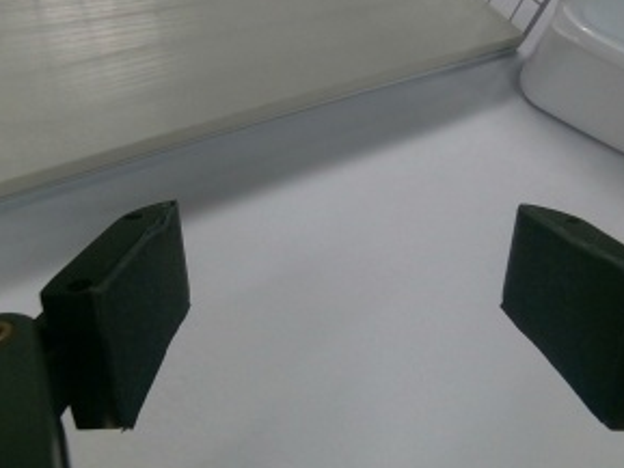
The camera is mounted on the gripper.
Pixel 359,225 lies at roughly 0.249 m from the camera.
The segment joining pixel 396,190 and pixel 39,197 has a length of 0.182 m.
The nearer to the camera, of pixel 424,331 and pixel 402,195, is pixel 424,331.
Pixel 527,300 has a depth from the camera of 0.101 m.
Between pixel 39,197 and pixel 396,190, the one that comes first in depth is pixel 39,197.
